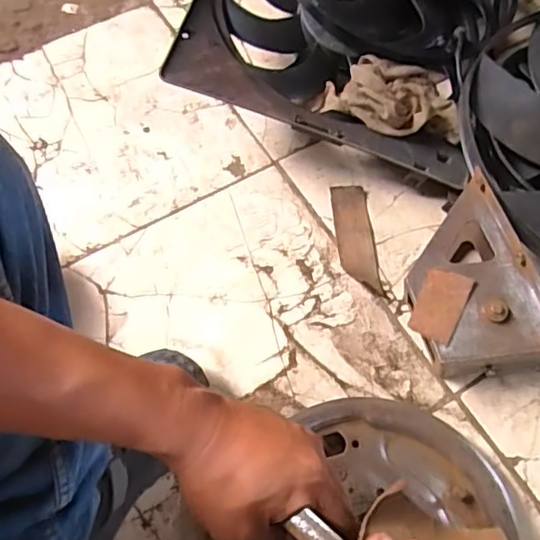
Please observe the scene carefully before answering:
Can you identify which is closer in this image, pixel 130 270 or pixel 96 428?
pixel 96 428

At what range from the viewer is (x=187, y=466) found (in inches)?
12.41

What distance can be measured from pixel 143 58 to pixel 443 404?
2.180 feet

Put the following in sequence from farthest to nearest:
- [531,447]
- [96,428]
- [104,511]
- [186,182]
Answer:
[186,182] > [531,447] > [104,511] > [96,428]

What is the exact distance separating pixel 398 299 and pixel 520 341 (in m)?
0.16

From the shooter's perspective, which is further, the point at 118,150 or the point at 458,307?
the point at 118,150

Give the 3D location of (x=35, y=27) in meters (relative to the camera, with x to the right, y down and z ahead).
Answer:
(-0.362, -0.376, 0.922)

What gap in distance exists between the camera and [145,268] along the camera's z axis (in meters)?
0.75

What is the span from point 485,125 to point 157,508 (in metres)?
0.60

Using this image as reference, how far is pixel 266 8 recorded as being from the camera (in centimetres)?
95.4

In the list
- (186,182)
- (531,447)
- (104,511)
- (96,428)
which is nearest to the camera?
(96,428)

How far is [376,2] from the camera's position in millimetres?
785

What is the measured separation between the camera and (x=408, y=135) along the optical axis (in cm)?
74.5

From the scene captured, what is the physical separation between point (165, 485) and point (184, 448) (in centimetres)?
34.6

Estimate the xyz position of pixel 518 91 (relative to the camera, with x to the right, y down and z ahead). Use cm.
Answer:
(31.8, -22.8, 71.9)

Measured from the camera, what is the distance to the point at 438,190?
0.76 metres

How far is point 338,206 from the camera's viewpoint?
2.527ft

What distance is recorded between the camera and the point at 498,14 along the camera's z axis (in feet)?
2.63

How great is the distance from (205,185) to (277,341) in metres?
0.25

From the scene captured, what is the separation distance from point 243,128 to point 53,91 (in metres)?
0.29

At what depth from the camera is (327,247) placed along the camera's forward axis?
0.75 meters

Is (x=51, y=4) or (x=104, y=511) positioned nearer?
(x=104, y=511)

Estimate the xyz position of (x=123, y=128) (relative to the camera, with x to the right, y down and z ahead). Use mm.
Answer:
(-209, -204, 846)
